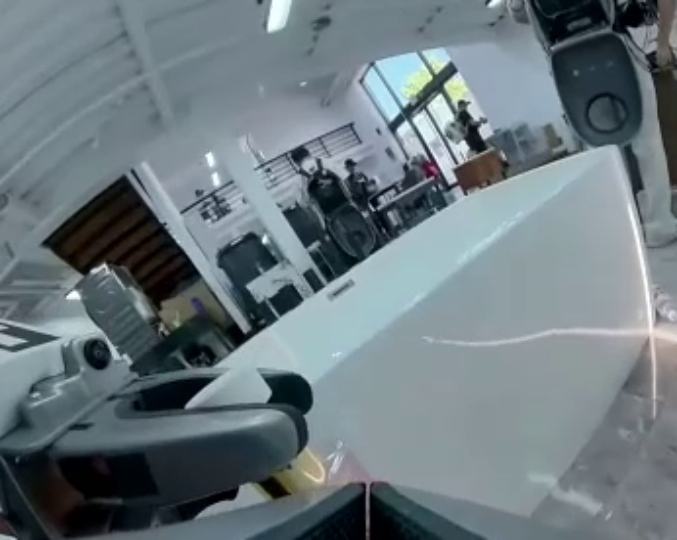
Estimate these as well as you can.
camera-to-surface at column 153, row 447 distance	8.3 centimeters
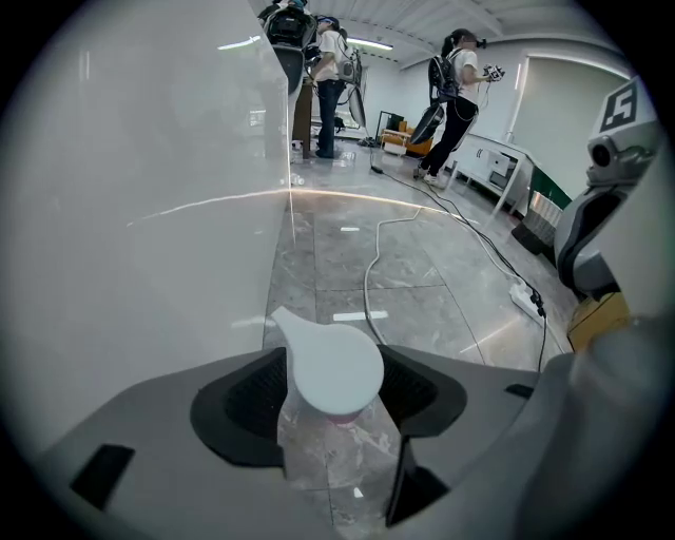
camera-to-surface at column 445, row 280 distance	45.0 centimeters
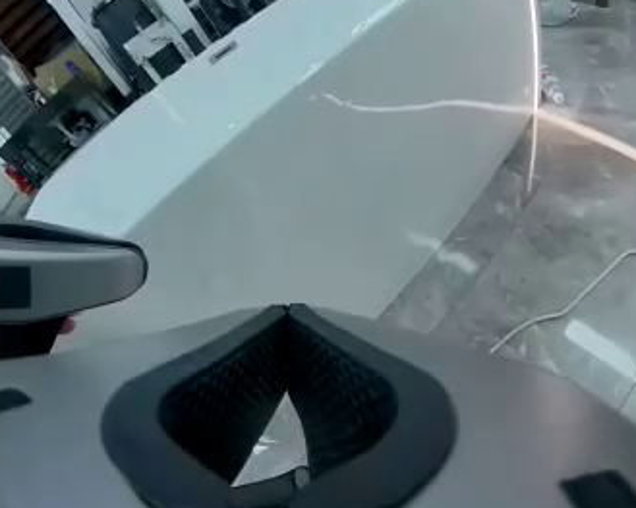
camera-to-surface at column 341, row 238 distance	46.1 centimeters
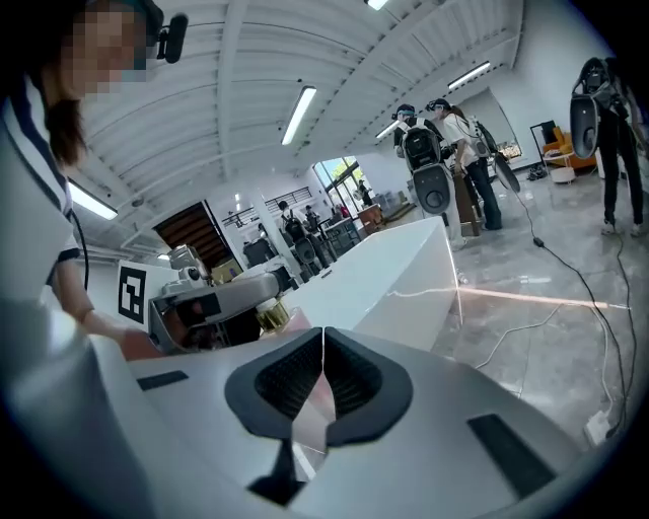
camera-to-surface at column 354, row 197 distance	504.7 centimeters
